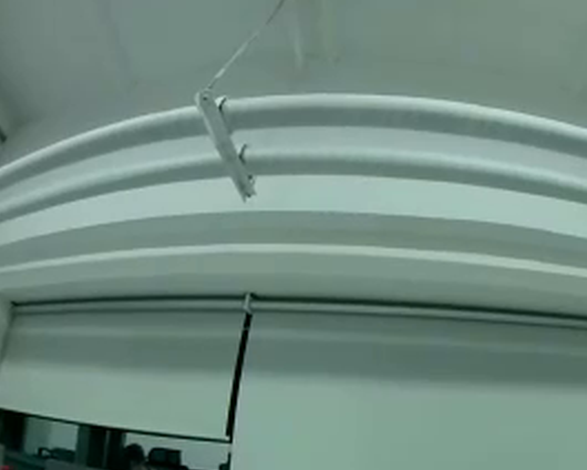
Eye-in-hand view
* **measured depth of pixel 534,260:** 47.9 in
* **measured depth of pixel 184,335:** 66.9 in
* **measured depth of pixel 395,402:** 46.8 in
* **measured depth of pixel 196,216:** 65.1 in
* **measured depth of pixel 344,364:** 53.4 in
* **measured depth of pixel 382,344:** 53.5 in
